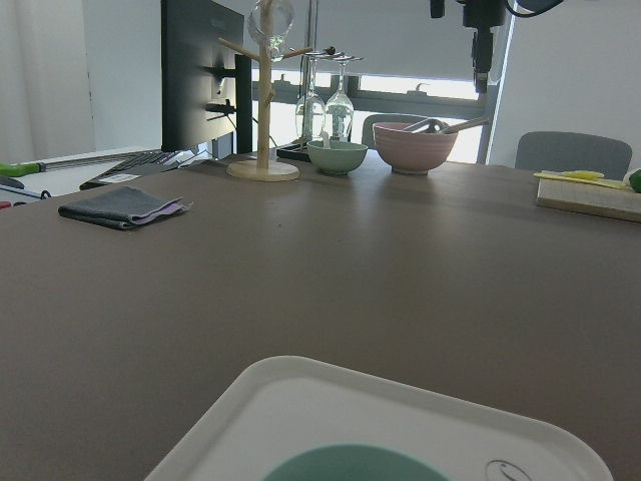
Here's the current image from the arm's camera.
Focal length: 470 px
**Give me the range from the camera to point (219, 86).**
approx. 46.3 inches

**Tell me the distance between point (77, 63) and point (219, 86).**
approx. 54.4 inches

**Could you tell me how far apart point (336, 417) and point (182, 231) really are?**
approx. 14.9 inches

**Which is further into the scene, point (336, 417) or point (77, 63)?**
point (77, 63)

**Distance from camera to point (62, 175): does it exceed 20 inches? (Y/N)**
Y

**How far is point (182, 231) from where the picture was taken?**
approx. 23.5 inches

